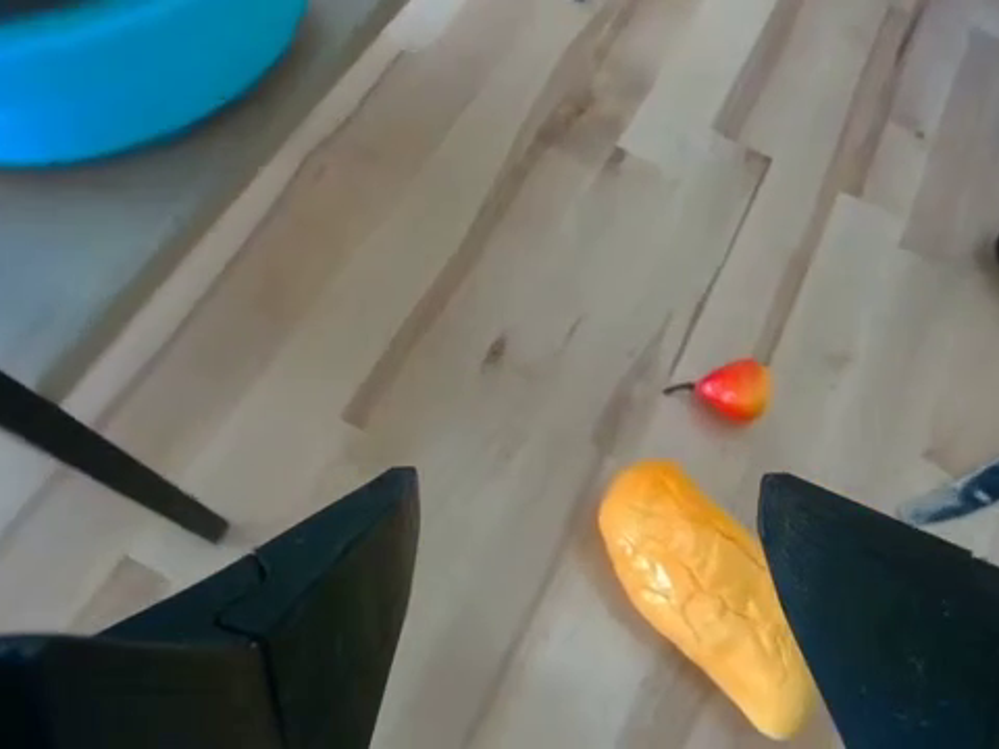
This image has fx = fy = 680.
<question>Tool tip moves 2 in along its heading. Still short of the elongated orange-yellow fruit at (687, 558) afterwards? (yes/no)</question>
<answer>Yes.</answer>
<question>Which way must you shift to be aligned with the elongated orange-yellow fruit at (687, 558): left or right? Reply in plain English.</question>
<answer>For alignment with the elongated orange-yellow fruit at (687, 558), the direction of travel is right.</answer>
